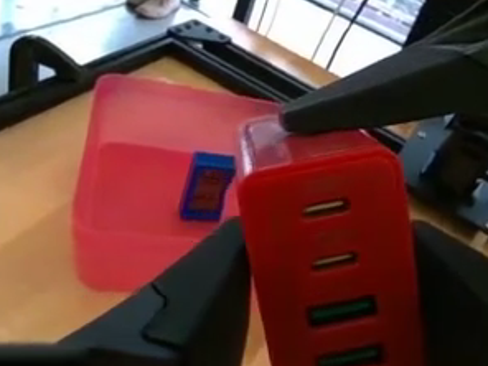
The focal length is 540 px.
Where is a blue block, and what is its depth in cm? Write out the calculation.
Position in the image: (208, 183)
Edge pixels: (186, 182), (224, 192)
Apparent size = √((224 - 186)² + (192 - 182)²) = 39 px
Real size ≈ 3.2 cm
Depth = focal length × real size / apparent size = 540 × 3.2 / 39 = 44.3 cm
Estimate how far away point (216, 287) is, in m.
0.074
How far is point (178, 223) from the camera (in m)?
0.442
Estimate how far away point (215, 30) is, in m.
0.696
